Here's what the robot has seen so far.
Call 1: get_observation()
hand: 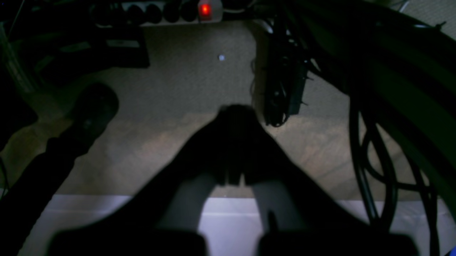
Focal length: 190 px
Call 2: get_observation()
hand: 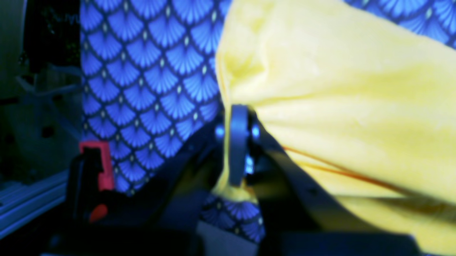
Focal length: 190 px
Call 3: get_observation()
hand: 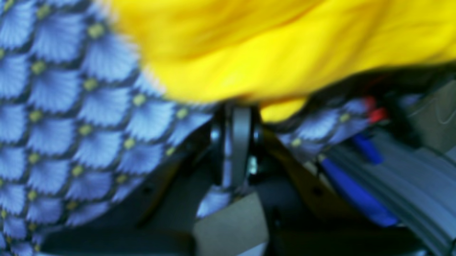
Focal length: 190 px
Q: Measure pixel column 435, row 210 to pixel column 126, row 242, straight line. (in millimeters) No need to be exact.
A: 280 millimeters
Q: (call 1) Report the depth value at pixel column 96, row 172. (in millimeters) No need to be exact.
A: 831 millimeters
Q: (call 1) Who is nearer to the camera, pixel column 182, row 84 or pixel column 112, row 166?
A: pixel column 182, row 84
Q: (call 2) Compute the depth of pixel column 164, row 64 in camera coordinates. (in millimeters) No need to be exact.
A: 169 millimeters
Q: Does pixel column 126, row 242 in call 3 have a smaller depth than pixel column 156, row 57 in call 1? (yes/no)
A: yes
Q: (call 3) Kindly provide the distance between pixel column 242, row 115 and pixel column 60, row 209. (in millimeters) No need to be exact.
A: 146 millimeters
